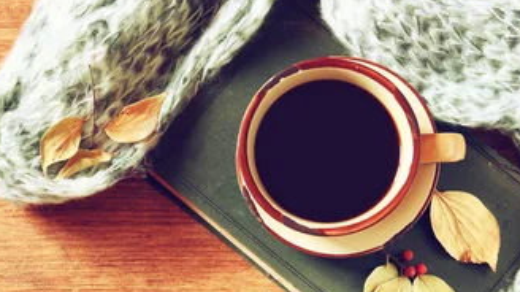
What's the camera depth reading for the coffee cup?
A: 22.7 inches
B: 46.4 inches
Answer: A
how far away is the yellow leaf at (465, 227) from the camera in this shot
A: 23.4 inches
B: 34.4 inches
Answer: A
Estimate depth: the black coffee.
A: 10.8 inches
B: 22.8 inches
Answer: B
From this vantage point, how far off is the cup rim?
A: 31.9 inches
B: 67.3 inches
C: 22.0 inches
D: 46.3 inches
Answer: C
